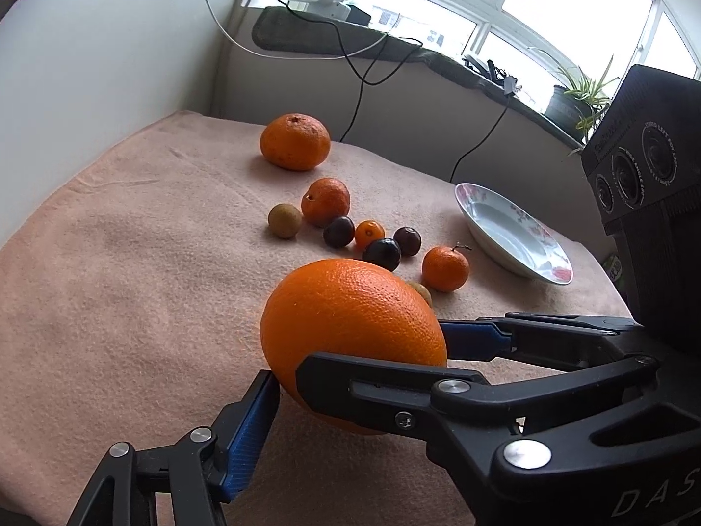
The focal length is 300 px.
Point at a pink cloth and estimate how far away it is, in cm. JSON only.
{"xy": [116, 313], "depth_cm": 12.4}
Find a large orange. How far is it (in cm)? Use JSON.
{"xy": [345, 307], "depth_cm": 9.4}
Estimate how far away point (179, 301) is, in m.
0.147
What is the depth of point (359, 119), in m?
0.478
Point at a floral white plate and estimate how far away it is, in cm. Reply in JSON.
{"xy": [506, 231], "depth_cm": 36.3}
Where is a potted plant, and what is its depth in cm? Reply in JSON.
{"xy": [580, 105], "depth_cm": 42.9}
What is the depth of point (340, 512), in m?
0.104
